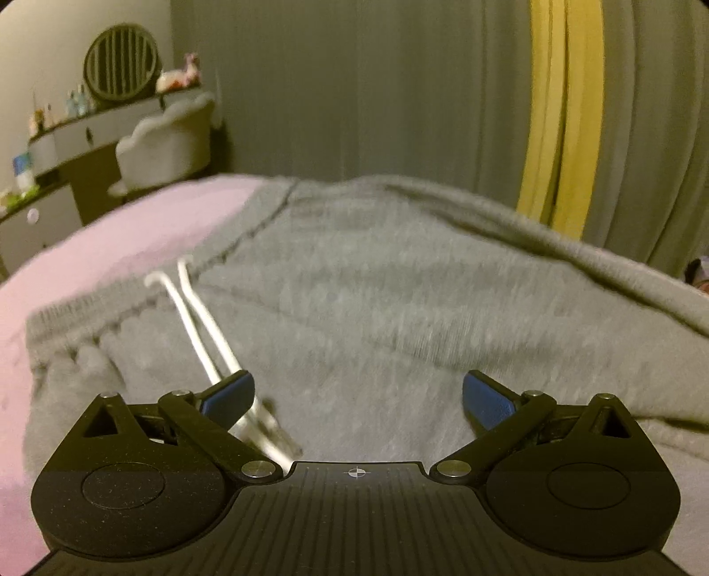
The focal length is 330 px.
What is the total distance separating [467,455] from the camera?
0.067 metres

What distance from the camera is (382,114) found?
986 millimetres

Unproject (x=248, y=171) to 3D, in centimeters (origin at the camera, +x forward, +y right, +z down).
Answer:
(139.4, -51.1, -59.5)

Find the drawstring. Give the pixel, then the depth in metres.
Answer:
[208,322], 0.179 metres

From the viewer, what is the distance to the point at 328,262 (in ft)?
0.719

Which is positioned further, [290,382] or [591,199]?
[591,199]

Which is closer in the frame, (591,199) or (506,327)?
(506,327)

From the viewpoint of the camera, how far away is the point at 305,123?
113.5 centimetres

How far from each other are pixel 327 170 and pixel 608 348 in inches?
48.29

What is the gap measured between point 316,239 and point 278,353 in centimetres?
11.7

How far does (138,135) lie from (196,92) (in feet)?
1.755

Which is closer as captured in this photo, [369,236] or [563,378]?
[563,378]

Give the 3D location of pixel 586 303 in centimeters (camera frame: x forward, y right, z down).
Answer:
(19.8, 16.5, 0.3)

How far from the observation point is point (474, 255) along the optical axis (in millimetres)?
229

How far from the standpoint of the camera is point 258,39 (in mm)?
995

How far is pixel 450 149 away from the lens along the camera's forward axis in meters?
0.954

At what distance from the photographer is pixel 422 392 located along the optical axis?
14.5 centimetres

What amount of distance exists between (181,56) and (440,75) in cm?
139.0
